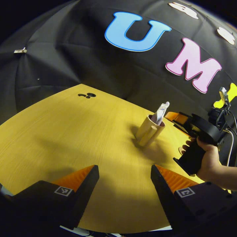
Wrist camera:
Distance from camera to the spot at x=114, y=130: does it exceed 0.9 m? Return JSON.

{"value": false}

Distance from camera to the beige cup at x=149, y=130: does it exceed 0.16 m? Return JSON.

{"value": true}

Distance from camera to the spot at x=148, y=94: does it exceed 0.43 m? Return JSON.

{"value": true}

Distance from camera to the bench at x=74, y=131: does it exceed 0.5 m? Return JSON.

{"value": false}

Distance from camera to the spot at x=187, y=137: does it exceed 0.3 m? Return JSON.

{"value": true}

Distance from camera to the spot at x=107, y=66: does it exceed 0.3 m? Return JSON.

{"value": true}

